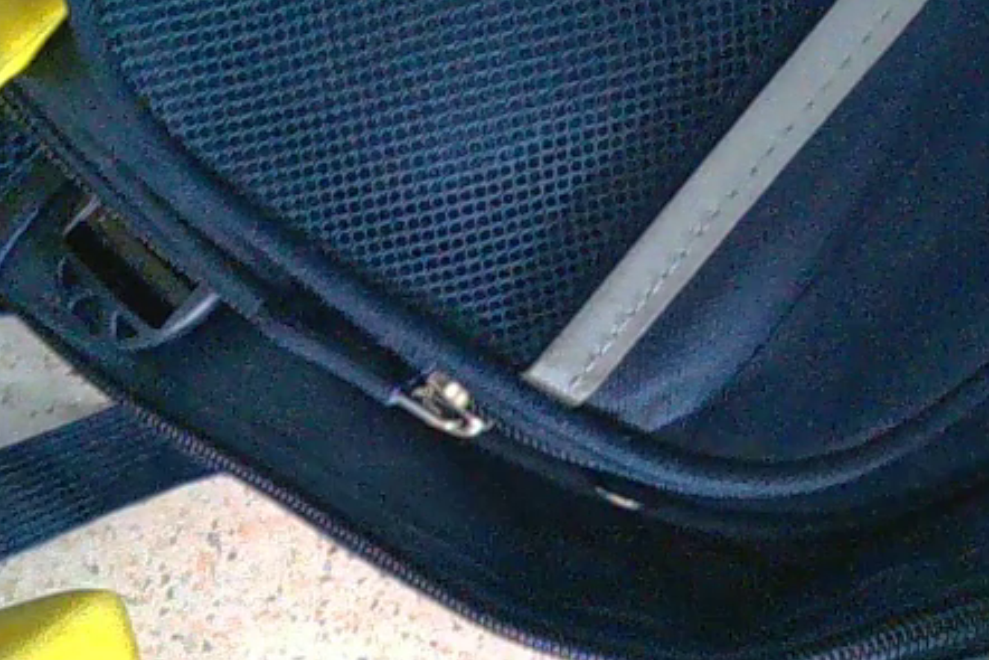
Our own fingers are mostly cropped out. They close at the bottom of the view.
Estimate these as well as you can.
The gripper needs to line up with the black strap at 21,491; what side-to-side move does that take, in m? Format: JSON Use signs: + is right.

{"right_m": -0.136}

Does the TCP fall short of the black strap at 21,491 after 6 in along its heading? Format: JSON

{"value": false}

